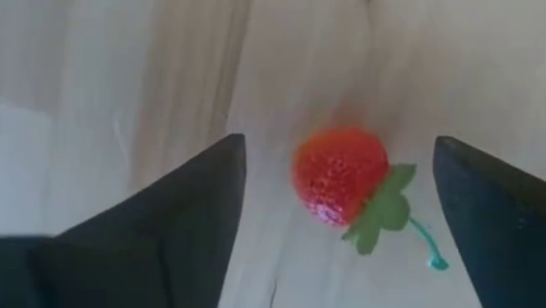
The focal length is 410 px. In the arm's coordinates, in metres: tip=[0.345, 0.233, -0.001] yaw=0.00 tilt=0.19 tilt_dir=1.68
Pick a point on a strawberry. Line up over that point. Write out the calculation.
Strawberry: at (339, 172)
Where the gripper would land: (347, 162)
Offset right in the picture ≈ -0.003 m
Offset up in the picture ≈ -0.001 m
Picture right, in the arm's axes = (cos(yaw), sin(yaw)) = (cos(0.00), sin(0.00)) = (1.000, 0.000)
Picture up, in the arm's axes = (-sin(yaw), cos(yaw)) = (0.000, 1.000)
Move = offset right · picture right + offset up · picture up = -0.003 · (1.000, 0.000) + (-0.001) · (0.000, 1.000) = (-0.003, -0.001) m
Goal = tip + move = (0.345, 0.233) + (-0.003, -0.001) = (0.342, 0.232) m
Distance to move = √((-0.003)² + (-0.001)²) = 0.003 m
Lined up already (within 0.02 m)? 0.003 < 0.02, so yes
